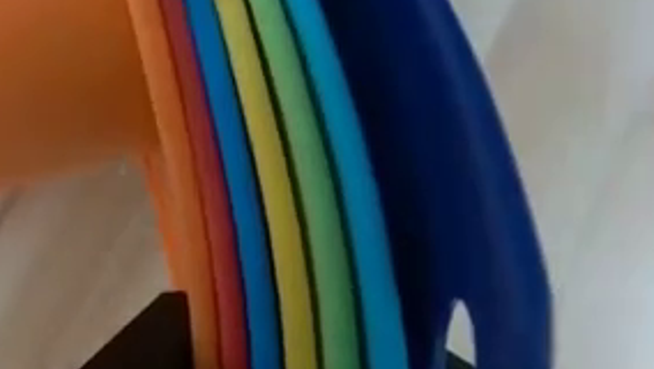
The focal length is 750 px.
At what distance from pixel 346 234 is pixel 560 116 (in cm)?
12.0

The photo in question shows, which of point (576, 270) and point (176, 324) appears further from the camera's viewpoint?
point (576, 270)

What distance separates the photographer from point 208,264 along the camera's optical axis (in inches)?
2.96

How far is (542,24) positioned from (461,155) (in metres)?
0.120

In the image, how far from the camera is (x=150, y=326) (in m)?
0.089

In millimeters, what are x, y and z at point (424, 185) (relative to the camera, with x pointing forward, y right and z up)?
(77, 9, 0)

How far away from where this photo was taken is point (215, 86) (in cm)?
7.3

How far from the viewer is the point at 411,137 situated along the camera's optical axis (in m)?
0.078

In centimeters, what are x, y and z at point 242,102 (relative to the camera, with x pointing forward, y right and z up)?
(7.4, -0.8, 0.8)

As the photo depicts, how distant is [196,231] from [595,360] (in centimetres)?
13.4

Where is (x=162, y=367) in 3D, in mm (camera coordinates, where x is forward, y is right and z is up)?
(78, -18, -19)

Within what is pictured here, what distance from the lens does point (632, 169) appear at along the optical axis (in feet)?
0.625

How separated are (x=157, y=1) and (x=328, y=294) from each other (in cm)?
3.3

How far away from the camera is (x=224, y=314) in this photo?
73 millimetres

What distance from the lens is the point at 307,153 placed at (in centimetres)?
7.4

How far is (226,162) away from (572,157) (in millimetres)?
128

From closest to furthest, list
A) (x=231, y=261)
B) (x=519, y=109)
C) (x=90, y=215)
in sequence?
(x=231, y=261), (x=90, y=215), (x=519, y=109)

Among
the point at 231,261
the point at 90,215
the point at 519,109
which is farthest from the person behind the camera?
the point at 519,109

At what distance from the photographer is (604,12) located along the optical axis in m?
0.191

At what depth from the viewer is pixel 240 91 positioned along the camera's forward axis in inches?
2.88

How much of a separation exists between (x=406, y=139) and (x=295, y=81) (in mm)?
13

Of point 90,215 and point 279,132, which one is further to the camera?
point 90,215

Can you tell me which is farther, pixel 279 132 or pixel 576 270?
pixel 576 270
